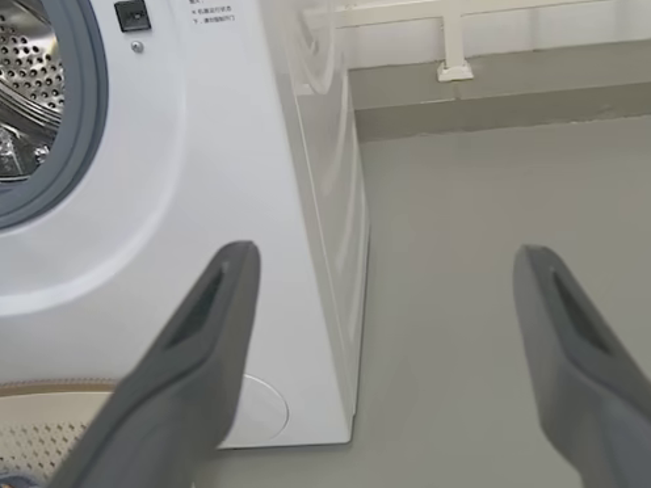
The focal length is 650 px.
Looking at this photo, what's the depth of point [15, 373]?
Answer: Roughly 0.632 m
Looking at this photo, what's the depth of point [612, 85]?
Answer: Roughly 1.135 m
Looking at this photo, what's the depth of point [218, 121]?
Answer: Roughly 0.452 m
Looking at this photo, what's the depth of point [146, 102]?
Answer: Roughly 0.468 m
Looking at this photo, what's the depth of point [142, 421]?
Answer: Roughly 0.078 m
